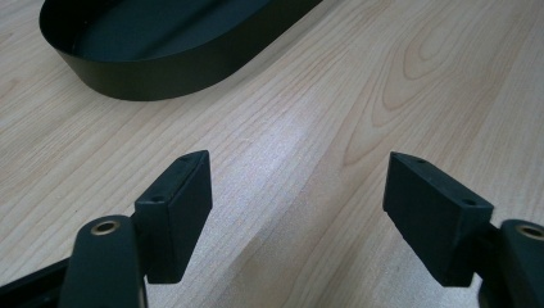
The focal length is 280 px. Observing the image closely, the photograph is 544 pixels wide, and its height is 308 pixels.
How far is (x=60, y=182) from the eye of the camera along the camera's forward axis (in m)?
0.15

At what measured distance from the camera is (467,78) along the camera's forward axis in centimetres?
16.6

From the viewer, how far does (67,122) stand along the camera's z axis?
17.1 cm

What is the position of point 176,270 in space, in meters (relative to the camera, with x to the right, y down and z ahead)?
(-0.024, 0.029, 0.070)

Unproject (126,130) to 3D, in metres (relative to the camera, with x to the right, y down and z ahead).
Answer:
(-0.086, -0.014, 0.164)

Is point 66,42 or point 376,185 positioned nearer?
point 376,185

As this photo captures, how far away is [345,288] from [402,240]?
1.28 inches

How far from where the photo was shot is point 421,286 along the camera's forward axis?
0.358 feet

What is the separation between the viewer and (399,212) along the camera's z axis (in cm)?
8.5

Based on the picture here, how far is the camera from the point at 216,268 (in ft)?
0.39

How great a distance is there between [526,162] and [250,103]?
14.5 cm

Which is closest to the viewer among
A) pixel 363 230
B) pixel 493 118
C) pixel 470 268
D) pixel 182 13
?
pixel 470 268

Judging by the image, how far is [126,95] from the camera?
0.568 ft

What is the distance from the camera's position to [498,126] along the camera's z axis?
146mm

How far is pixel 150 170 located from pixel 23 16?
220 mm

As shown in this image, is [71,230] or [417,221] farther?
[71,230]

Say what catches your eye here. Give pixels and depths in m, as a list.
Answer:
- black oval tray (159, 77): 0.162 m

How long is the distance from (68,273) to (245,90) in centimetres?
14.1
